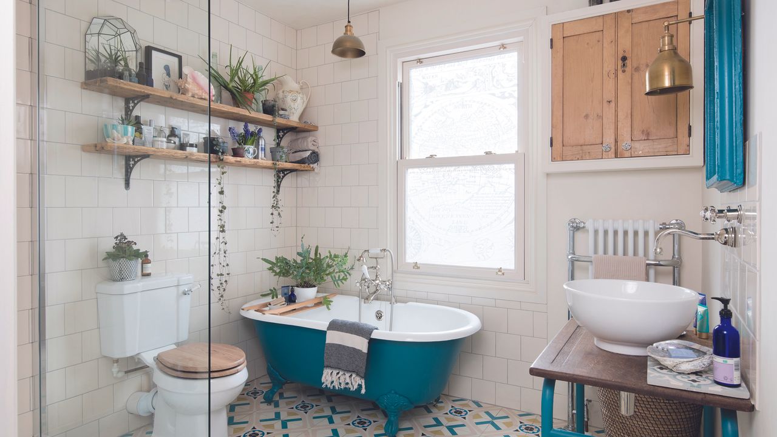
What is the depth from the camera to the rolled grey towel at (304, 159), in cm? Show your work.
Edges: (288, 157), (319, 157)
Real size across the line of sight ≈ 25.0 cm
Size in the image = 319 − 288 = 31 px
Focal length ≈ 460 px
Depth = focal length × real size ÷ size in the image = 460 × 25.0 ÷ 31 = 371.0 cm
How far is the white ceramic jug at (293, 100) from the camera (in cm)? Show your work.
Edges: (289, 76), (290, 119)
Real size across the line of sight ≈ 34.0 cm
Size in the image = √((290 − 289)² + (119 − 76)²) = 43 px
Depth = focal length × real size ÷ size in the image = 460 × 34.0 ÷ 43 = 363.7 cm
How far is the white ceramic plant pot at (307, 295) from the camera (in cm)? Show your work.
Edges: (294, 291), (317, 291)
Real size across the line of sight ≈ 17.4 cm
Size in the image = 317 − 294 = 23 px
Depth = focal length × real size ÷ size in the image = 460 × 17.4 ÷ 23 = 348.0 cm
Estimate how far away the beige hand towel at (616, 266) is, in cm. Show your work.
Edges: (592, 266), (646, 269)
Real size across the line of sight ≈ 30.3 cm
Size in the image = √((646 − 592)² + (269 − 266)²) = 54 px
Depth = focal length × real size ÷ size in the image = 460 × 30.3 ÷ 54 = 258.1 cm
